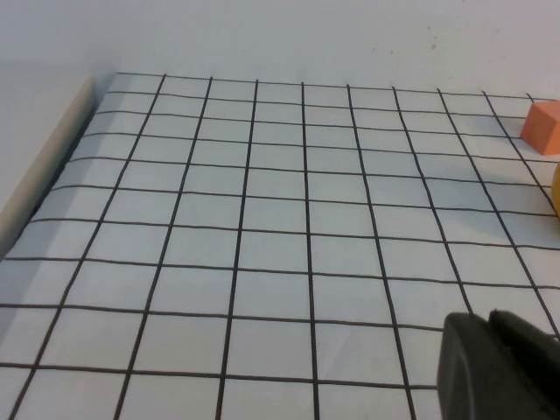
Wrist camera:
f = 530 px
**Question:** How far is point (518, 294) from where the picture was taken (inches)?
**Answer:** about 13.1 in

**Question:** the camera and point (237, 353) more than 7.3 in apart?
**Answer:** yep

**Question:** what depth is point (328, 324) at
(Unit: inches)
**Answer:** about 12.0 in

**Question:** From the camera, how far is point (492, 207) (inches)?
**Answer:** about 15.9 in

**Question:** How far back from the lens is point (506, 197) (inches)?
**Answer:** about 16.4 in

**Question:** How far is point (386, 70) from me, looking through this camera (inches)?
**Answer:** about 21.6 in

